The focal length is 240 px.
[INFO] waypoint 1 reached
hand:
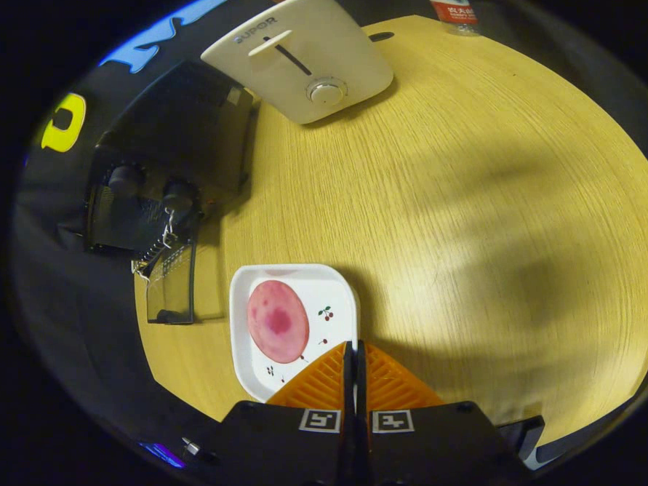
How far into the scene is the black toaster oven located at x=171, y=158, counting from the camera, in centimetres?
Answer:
Roughly 18.6 cm from the viewpoint.
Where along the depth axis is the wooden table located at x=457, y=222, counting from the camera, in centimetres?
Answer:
Estimated at 13.6 cm.
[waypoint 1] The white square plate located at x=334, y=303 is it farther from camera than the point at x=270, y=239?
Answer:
nope
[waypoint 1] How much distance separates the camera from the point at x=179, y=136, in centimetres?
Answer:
It's about 19.4 cm away.
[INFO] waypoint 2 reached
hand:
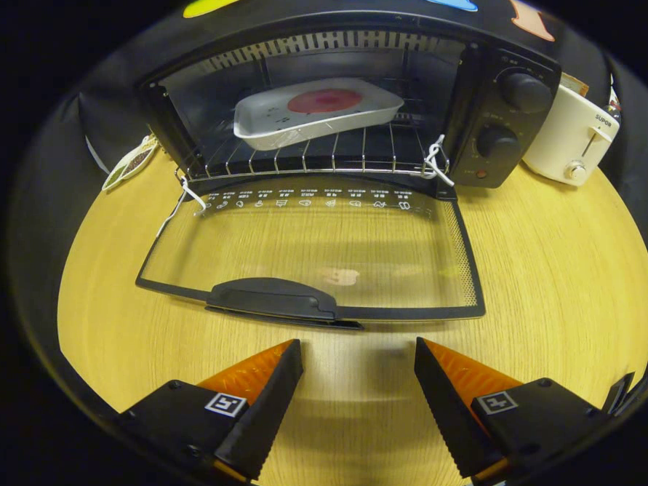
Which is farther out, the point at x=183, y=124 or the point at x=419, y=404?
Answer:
The point at x=183, y=124 is more distant.
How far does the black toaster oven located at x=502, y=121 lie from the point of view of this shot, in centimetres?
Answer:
The depth is 11.8 cm.
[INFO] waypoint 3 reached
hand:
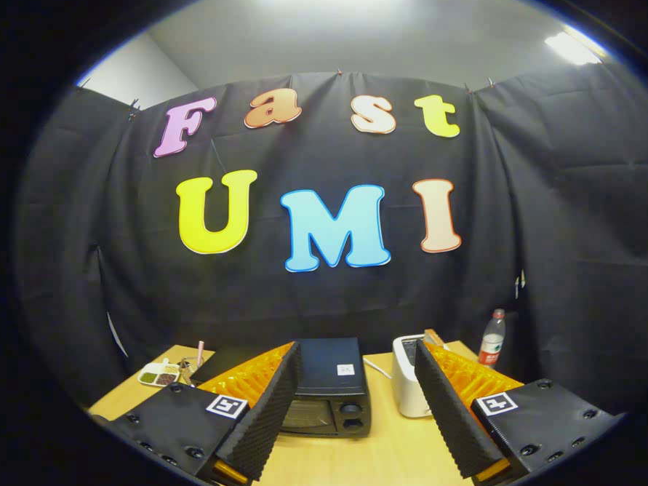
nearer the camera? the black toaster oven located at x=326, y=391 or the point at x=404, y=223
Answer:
That's the black toaster oven located at x=326, y=391.
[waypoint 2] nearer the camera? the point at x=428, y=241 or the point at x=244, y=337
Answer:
The point at x=244, y=337, by the look of it.
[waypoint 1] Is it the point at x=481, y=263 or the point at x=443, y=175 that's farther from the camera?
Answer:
The point at x=443, y=175 is more distant.
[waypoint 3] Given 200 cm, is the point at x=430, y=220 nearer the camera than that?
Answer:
yep
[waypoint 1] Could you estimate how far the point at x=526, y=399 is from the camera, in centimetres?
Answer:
It's about 7.5 cm away.
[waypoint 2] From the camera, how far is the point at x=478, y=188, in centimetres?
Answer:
Maybe 22.1 cm.
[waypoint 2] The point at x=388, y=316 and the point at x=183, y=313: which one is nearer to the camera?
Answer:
The point at x=388, y=316 is closer to the camera.
